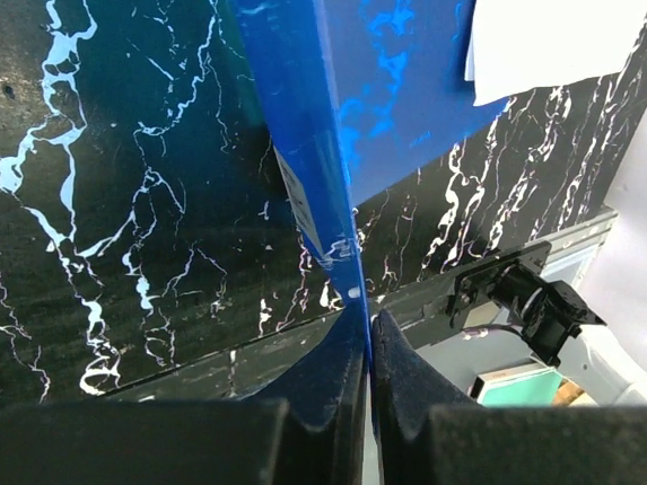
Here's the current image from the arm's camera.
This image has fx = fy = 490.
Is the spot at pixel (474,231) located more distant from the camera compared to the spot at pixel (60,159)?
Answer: yes
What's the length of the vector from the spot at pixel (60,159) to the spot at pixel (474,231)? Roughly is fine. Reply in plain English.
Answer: That's roughly 0.43m.
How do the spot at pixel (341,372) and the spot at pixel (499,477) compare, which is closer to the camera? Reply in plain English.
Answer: That's the spot at pixel (499,477).
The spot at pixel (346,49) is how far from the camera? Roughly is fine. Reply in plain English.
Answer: I'd estimate 0.34m.
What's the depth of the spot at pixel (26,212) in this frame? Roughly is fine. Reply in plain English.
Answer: The depth is 0.29m.
